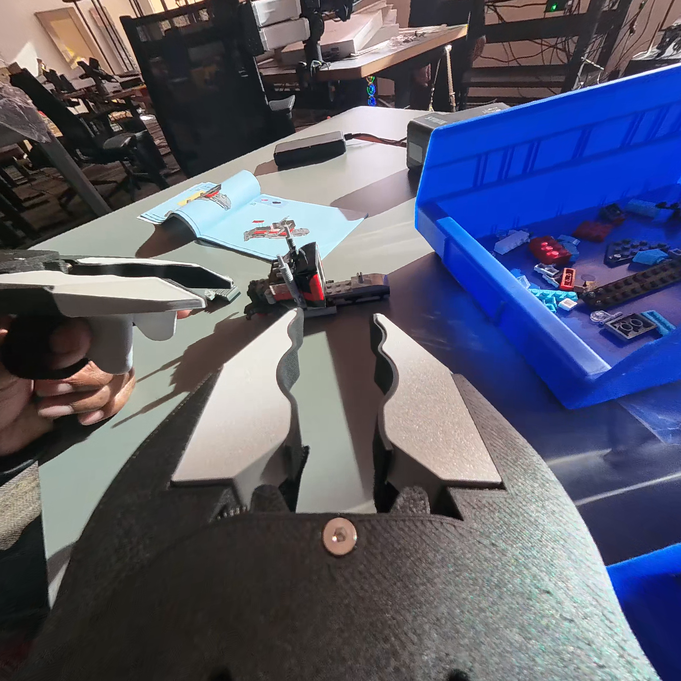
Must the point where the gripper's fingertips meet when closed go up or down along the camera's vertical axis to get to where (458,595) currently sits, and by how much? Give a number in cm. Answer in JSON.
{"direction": "down", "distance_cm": 5.4}

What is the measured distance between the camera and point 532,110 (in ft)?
0.74

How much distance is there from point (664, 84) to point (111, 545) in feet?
1.41

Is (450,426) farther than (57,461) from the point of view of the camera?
No

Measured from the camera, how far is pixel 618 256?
0.23m

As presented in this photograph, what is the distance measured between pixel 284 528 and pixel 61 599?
0.117ft

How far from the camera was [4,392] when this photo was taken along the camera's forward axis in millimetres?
167

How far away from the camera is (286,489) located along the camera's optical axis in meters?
0.17

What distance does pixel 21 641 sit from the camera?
0.680 ft

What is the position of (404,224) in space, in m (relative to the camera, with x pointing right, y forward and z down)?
(0.075, 0.332, -0.135)

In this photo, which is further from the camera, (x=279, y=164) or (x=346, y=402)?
(x=279, y=164)

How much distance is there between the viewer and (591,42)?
1924 mm

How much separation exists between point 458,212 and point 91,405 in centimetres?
33.2

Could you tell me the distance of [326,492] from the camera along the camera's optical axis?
0.16 meters

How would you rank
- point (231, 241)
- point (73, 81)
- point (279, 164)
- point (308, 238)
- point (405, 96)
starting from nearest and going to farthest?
1. point (308, 238)
2. point (231, 241)
3. point (279, 164)
4. point (405, 96)
5. point (73, 81)

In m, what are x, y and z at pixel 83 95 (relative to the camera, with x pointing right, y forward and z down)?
(-2.554, 2.843, -2.434)

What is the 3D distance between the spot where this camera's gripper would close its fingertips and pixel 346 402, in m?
0.07

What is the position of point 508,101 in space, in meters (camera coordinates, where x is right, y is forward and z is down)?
(1.763, 2.993, -2.503)

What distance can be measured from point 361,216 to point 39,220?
14.166 ft

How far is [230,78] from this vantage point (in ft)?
3.65

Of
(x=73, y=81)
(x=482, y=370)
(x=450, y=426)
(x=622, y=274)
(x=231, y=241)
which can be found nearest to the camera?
(x=450, y=426)

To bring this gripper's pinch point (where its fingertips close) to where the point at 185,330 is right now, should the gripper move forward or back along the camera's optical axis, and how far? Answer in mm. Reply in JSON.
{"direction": "forward", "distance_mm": 121}

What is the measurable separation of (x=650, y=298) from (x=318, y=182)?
1.369 ft

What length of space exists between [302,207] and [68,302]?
0.32 m

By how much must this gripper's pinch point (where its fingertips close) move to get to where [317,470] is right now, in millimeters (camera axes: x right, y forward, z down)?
(-13, 20, 93)

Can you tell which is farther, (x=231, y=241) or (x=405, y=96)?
(x=405, y=96)

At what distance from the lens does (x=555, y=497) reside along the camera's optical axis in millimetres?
61
